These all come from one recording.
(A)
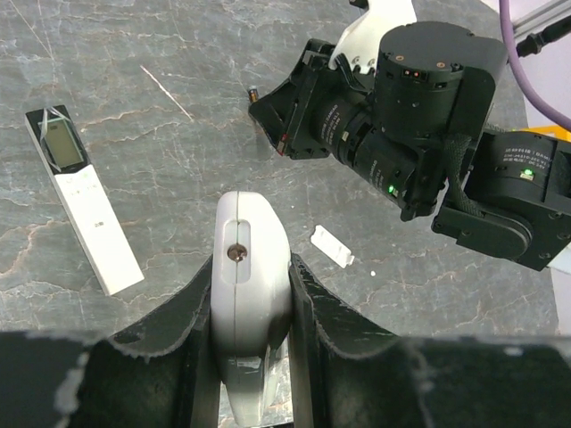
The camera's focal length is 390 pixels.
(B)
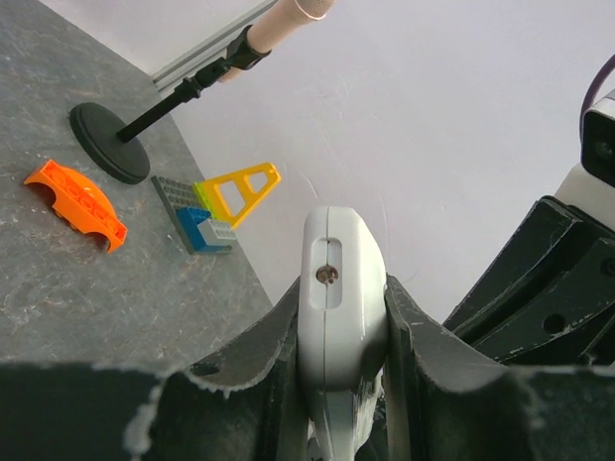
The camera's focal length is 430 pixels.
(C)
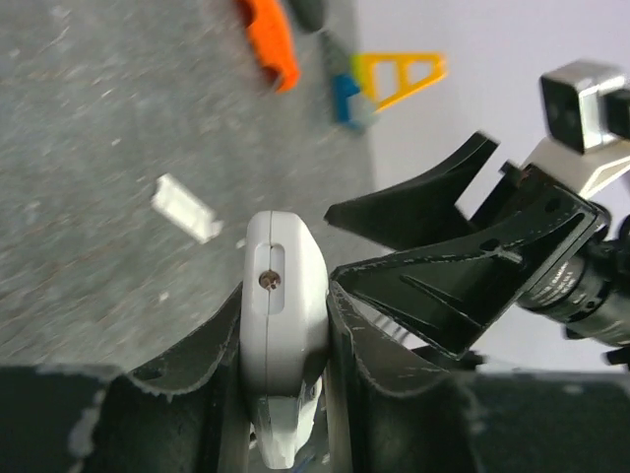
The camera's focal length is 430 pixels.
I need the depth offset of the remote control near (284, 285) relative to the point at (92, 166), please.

-12.3 cm

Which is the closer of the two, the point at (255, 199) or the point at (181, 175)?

The point at (181, 175)

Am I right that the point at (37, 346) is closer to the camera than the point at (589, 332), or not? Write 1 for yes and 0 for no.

1

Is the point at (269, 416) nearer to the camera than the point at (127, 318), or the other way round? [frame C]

The point at (269, 416)

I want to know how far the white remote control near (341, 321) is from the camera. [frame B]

9.4 cm

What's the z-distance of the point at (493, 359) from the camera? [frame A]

3.5 cm

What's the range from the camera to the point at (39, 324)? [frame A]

27.2 cm

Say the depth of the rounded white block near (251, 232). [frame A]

10.2 cm

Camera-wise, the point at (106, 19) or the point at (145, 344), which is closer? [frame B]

The point at (145, 344)

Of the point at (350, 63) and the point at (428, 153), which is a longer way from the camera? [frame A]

The point at (350, 63)

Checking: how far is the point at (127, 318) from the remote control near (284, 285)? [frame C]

17.0 cm

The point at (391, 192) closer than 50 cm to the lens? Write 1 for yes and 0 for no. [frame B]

0

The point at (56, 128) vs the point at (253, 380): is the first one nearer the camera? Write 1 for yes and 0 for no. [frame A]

0

